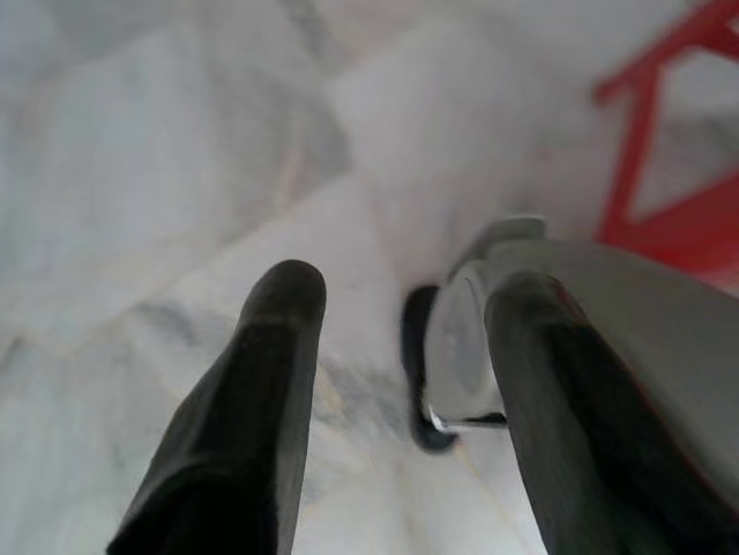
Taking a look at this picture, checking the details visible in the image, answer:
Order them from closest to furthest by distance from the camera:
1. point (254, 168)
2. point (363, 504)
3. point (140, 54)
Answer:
point (363, 504)
point (254, 168)
point (140, 54)

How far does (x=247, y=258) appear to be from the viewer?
60.5 cm

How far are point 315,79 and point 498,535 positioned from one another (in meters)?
0.634

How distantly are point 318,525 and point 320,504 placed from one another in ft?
0.079

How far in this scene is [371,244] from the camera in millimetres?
606

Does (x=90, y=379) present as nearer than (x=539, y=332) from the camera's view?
No

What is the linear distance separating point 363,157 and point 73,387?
0.473m

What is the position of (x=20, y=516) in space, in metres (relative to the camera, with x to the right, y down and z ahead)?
(-0.425, 0.291, 0.564)

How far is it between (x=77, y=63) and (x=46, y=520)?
27.45 inches

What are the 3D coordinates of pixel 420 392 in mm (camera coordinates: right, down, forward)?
(60, 143, 573)

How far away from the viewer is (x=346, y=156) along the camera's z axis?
62.5 cm

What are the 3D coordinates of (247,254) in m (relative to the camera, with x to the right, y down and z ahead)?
(-0.161, -0.028, 0.605)

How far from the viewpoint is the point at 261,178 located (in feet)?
2.033

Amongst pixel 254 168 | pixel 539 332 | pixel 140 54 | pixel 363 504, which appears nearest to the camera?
pixel 539 332

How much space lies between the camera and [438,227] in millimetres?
612

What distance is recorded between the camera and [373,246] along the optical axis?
1.989ft

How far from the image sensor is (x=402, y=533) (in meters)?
0.557

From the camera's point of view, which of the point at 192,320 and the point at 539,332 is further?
the point at 192,320

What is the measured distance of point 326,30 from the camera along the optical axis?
662 millimetres

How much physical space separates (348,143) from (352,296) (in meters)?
0.206

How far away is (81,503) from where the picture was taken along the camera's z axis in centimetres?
56.5

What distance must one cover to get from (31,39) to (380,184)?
0.683 metres
